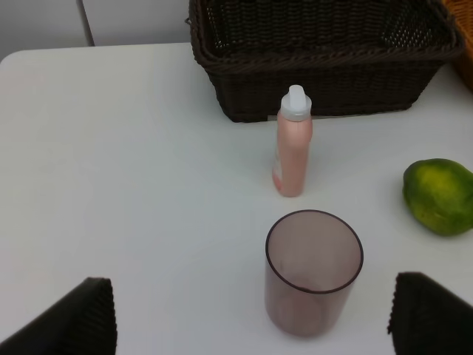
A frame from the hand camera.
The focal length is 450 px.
between the cup and the fruit seen at (437, 191), the one closer to the fingertips is the cup.
For the pink bottle and the dark basket seen at (363, 57), the object closer to the fingertips of the gripper is the pink bottle.
